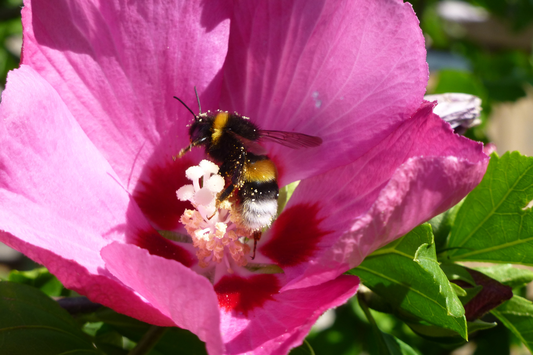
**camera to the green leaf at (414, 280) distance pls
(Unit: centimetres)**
13.4 centimetres.

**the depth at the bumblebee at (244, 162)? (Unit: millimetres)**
The camera is 148 millimetres from the bumblebee at (244, 162).

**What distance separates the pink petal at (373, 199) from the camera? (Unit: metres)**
It's roughly 0.137 metres from the lens.

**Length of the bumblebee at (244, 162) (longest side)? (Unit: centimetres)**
About 2.6 centimetres.

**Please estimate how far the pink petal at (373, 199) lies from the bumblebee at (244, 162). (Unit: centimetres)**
Approximately 2.5 centimetres.

